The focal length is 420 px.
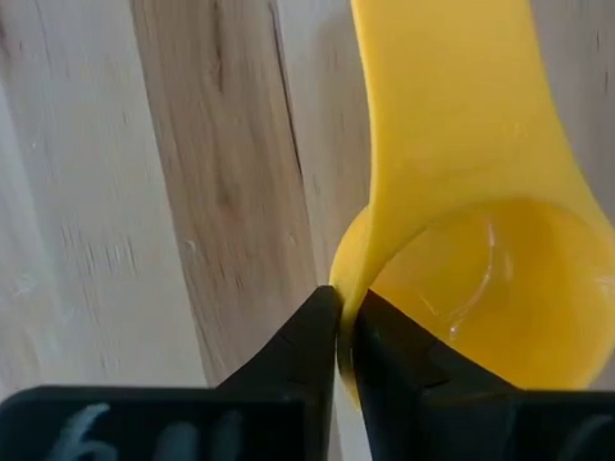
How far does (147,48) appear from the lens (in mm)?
126

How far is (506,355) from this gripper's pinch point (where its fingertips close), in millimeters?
50

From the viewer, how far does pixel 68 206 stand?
134 millimetres

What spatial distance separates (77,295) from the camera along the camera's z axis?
140 millimetres

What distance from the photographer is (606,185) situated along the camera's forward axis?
135 mm

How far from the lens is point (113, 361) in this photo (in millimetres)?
144

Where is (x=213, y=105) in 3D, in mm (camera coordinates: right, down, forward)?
(-29, -39, 129)

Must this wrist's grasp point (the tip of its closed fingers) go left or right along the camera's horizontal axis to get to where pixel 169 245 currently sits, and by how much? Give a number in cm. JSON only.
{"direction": "left", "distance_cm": 5.6}

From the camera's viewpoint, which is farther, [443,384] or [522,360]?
[522,360]

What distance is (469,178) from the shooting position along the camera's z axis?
8.5 cm

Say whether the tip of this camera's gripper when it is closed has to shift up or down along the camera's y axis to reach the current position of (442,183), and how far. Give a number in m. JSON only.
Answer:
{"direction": "up", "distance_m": 0.030}

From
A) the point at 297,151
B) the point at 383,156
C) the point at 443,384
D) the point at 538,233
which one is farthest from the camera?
the point at 297,151

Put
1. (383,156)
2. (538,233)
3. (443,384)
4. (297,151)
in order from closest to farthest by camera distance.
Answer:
(443,384), (383,156), (538,233), (297,151)

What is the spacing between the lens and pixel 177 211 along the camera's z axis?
0.135 m

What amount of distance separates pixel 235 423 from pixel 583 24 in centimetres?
15.1

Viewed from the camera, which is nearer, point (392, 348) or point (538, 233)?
point (392, 348)

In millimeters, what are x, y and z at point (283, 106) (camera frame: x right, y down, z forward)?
(-7, -38, 129)

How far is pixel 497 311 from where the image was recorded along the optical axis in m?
0.123

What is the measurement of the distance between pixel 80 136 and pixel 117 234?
0.033 metres

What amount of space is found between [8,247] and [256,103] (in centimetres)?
9.5

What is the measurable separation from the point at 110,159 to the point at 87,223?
0.074 ft

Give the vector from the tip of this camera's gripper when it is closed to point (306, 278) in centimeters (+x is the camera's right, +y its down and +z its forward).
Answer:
(-1.1, -0.4, 3.0)

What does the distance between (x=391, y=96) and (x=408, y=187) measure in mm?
18

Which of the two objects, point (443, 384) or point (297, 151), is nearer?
point (443, 384)

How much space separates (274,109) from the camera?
0.130 m

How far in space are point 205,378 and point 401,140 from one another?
109 mm

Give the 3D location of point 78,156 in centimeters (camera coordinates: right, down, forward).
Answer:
(-7.3, -2.3, 13.1)
